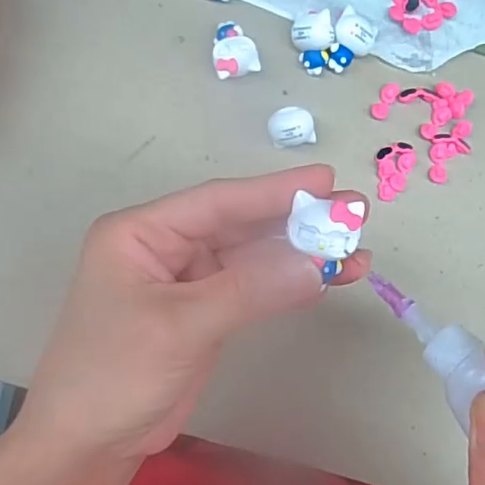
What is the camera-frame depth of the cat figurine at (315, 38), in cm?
33.6
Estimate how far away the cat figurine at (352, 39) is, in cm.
34.1
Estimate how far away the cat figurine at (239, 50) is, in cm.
33.3
